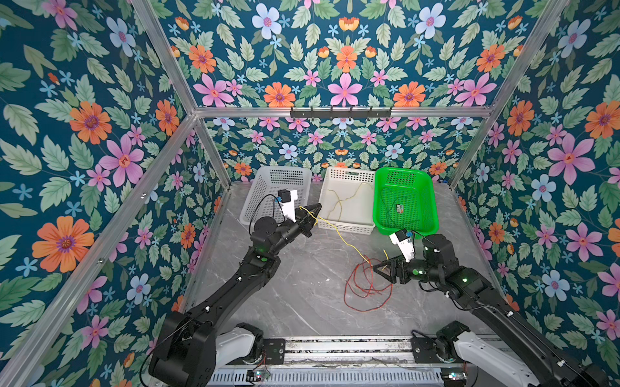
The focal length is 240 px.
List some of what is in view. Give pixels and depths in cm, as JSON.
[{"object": "green cable", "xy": [387, 212], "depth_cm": 109.4}, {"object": "red cable", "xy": [352, 274], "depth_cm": 91.4}, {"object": "cream perforated basket", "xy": [347, 198], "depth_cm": 115.3}, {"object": "black hook bar", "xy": [311, 113], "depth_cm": 93.1}, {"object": "green plastic basket", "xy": [406, 199], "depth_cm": 115.3}, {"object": "white mesh basket", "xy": [263, 192], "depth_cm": 114.8}]
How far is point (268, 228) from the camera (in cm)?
58.1
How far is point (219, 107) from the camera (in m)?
0.94
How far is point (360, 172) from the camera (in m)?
1.18
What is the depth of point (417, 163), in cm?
117.5
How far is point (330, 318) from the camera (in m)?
0.82
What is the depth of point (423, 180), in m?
1.16
